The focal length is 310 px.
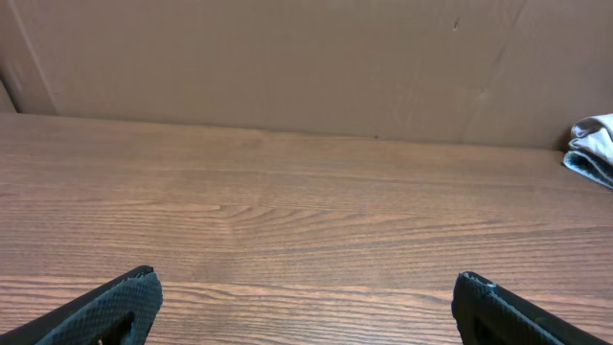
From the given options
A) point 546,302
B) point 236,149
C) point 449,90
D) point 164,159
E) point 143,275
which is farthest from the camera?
point 449,90

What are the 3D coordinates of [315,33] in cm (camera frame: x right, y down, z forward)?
(1.2, -23.3, 51.4)

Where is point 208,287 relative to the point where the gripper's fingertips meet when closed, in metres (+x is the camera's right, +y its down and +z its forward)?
(-0.092, 0.073, 0.193)

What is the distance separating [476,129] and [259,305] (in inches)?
22.21

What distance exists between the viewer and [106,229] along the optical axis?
13.49 inches

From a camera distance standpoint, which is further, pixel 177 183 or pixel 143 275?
pixel 177 183

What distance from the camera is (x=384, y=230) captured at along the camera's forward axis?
15.05 inches

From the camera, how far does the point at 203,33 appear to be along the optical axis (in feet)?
1.68

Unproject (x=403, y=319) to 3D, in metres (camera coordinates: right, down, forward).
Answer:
(0.086, 0.131, 0.277)

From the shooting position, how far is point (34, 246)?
1.024ft

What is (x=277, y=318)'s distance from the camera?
26.9cm

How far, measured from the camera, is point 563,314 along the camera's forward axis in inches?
11.66

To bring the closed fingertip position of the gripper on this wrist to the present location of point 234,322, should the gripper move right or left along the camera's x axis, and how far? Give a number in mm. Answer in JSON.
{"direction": "left", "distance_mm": 61}

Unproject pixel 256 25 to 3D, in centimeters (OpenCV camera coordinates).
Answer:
(-8.4, -24.1, 50.4)

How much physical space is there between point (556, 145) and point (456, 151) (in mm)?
249

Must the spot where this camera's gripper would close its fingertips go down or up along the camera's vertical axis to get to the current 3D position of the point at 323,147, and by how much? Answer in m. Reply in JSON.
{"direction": "up", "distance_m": 0.082}

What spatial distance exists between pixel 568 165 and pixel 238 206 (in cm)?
61.4

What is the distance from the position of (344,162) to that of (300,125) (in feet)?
0.46

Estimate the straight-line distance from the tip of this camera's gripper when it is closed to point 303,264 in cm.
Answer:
23.7

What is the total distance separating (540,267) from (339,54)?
420 millimetres

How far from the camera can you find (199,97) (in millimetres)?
580

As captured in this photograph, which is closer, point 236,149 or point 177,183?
point 177,183

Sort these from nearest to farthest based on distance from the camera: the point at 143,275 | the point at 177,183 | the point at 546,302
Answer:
the point at 143,275, the point at 546,302, the point at 177,183

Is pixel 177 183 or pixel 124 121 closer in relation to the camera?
pixel 177 183

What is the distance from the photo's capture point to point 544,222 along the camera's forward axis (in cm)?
42.6

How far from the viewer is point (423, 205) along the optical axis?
43.8 cm

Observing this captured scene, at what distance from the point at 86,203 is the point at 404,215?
15.80 inches
